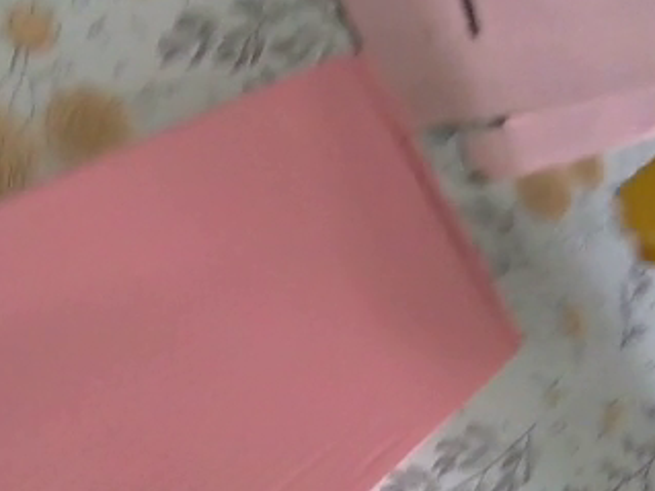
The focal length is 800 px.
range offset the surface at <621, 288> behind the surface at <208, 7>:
0.094 meters
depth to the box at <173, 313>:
0.229 meters
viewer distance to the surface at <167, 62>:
0.290 meters
